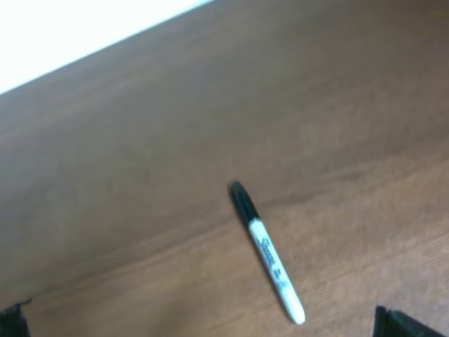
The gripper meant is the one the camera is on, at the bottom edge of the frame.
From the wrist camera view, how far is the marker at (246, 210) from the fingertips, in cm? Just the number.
21.5
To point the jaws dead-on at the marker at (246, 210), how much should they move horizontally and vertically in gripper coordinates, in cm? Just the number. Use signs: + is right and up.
(3.4, -6.6)
